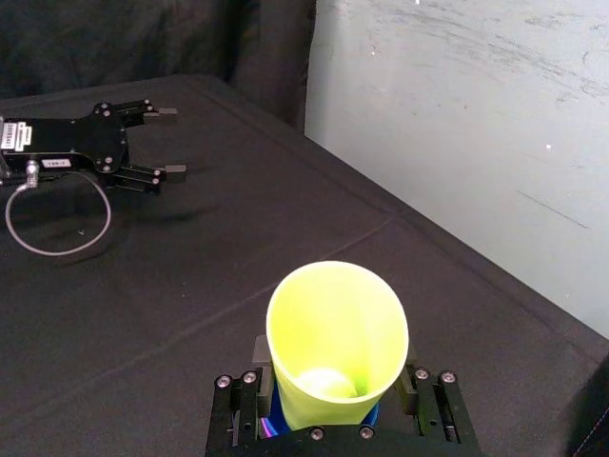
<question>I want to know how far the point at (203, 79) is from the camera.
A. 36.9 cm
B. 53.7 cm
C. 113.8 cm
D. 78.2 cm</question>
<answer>D</answer>
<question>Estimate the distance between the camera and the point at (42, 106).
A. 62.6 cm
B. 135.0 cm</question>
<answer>A</answer>
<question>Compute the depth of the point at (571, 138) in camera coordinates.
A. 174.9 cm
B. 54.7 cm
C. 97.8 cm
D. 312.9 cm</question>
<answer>B</answer>
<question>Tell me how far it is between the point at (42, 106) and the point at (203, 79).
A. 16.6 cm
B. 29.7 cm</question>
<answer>B</answer>
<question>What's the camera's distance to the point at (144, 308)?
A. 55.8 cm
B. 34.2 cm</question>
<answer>B</answer>
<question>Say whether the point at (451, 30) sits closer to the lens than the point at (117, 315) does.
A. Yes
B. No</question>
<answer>B</answer>
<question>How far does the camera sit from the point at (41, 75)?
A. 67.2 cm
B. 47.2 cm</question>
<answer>A</answer>
